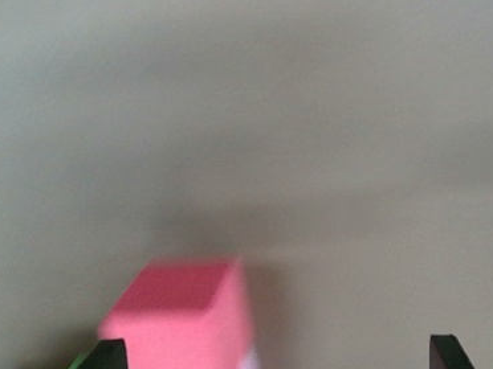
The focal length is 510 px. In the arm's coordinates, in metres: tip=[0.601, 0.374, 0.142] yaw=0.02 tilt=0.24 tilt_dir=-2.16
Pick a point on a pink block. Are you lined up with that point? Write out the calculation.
Pink block: at (182, 319)
Where the gripper would land: (325, 188)
Offset right in the image ~ -0.066 m
Offset up in the image ~ -0.050 m
Image right, in the arm's axes = (cos(yaw), sin(yaw)) = (cos(0.02), sin(0.02)) = (1.000, 0.020)
Image up, in the arm's axes = (-sin(yaw), cos(yaw)) = (-0.020, 1.000)
Move = offset right * image right + offset up * image up = -0.066 * (1.000, 0.020) + (-0.050) * (-0.020, 1.000) = (-0.065, -0.051) m
Goal = tip + move = (0.601, 0.374) + (-0.065, -0.051) = (0.536, 0.323) m
Length of the move = sqrt((-0.065)**2 + (-0.051)**2) = 0.083 m
Lined up (within 0.02 m)? 0.083 >= 0.02, so no
